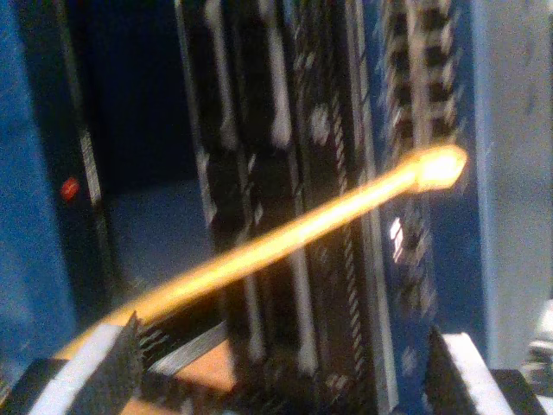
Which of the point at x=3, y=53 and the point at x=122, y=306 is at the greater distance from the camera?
the point at x=122, y=306
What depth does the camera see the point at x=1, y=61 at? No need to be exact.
258 mm
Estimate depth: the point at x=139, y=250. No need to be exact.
334 mm
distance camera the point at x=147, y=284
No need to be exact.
342 mm
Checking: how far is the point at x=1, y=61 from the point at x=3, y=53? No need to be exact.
4 mm
